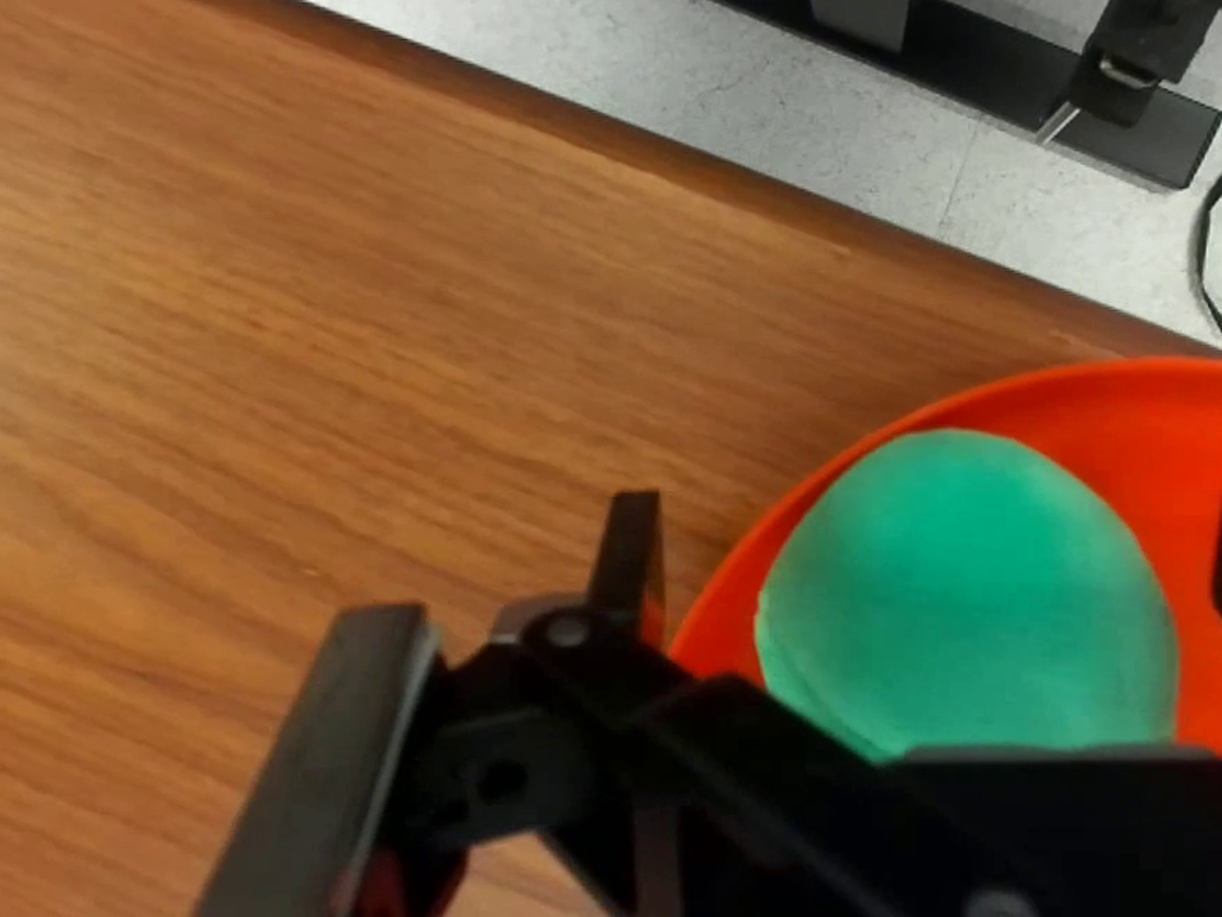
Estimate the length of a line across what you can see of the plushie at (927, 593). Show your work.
Actual size ≈ 6.4 cm
Edge pixels: (757, 601), (1158, 583)
Apparent size = sqrt((1158 - 757)^2 + (601 - 583)^2) = 401 px
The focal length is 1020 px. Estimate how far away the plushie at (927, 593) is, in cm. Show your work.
Distance = focal length * actual size / apparent size = 1020 * 6.4 / 401 = 16.3 cm
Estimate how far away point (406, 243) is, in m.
0.210
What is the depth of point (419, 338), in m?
0.212
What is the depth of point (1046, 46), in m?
0.851
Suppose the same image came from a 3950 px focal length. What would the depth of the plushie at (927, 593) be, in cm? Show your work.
Distance = focal length * actual size / apparent size = 3950 * 6.4 / 401 = 63.0 cm
